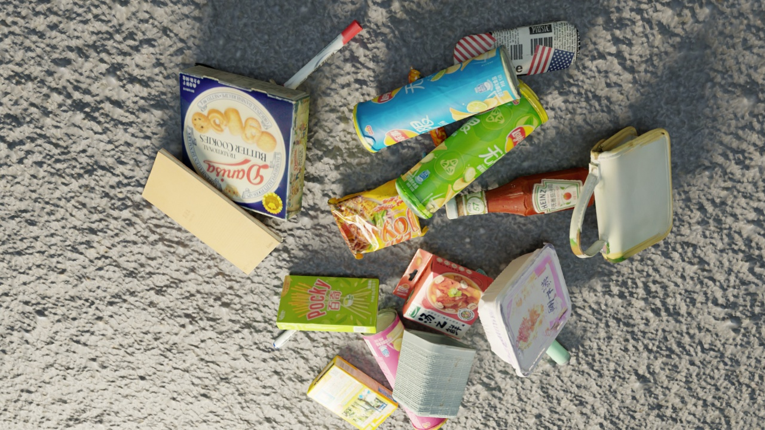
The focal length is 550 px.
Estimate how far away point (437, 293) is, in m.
0.832
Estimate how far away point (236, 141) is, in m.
0.751
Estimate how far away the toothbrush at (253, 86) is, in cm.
77.0
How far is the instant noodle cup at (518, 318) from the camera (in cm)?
80.8
